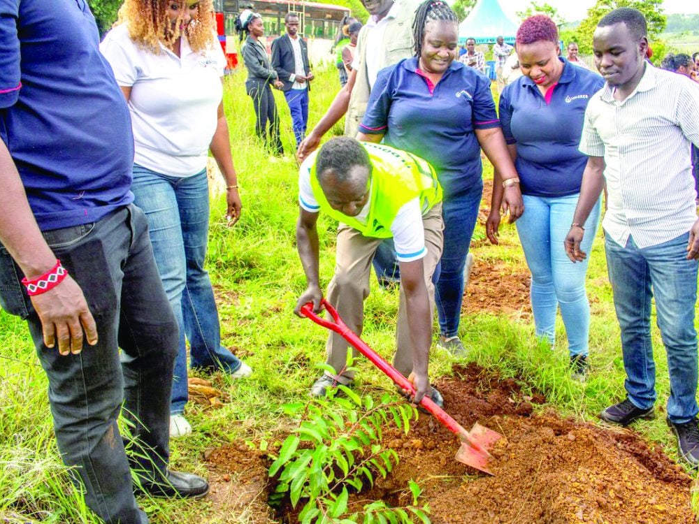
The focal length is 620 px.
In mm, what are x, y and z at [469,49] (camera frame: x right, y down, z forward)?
(3024, -5349, 15573)

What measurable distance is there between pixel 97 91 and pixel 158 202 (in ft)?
2.99

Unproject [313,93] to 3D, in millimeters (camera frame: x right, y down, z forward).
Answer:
(-643, -3024, 11105)

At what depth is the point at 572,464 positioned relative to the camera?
8.34 ft

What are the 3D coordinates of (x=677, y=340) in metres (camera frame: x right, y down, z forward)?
(1.46, 0.35, 2.73)

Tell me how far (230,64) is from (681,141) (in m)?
9.09

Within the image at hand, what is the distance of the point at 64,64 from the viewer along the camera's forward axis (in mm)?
1622

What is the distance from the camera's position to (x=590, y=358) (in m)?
3.70

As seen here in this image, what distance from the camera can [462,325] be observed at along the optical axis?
4.13 m

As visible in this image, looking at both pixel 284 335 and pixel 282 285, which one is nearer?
pixel 284 335

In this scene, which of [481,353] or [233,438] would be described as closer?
[233,438]

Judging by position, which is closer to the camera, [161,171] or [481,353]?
[161,171]

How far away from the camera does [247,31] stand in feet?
28.3

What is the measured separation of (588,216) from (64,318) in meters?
2.52

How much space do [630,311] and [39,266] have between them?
8.28ft

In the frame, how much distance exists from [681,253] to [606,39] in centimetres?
97

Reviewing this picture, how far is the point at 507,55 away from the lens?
17.6 meters

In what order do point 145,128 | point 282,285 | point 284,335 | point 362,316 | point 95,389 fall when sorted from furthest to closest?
point 282,285 > point 284,335 > point 362,316 > point 145,128 > point 95,389

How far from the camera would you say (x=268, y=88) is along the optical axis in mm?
7876

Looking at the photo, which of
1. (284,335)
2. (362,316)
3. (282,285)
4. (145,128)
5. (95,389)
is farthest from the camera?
(282,285)

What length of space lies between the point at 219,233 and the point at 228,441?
2.58 meters

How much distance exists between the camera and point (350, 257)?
3.00 metres

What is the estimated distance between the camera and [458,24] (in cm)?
325
